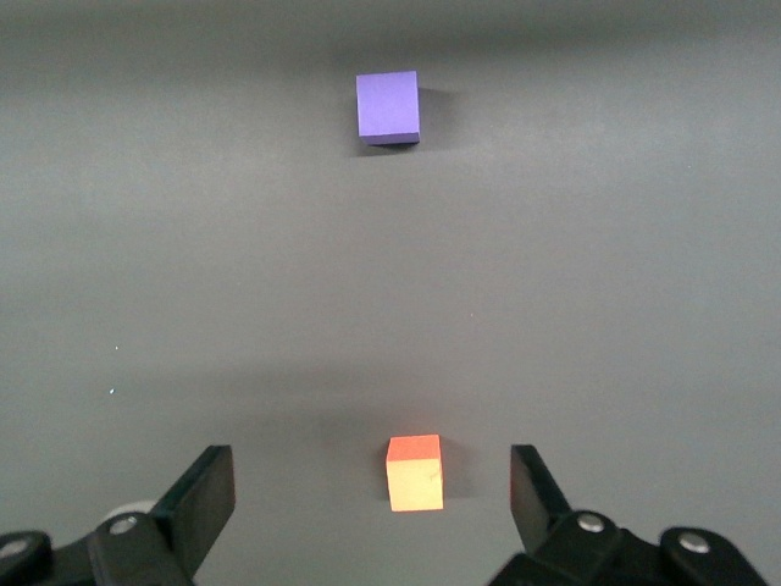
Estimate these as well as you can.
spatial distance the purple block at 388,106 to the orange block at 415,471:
396 millimeters
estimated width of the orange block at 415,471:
65 millimeters
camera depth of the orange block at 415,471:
533 millimeters
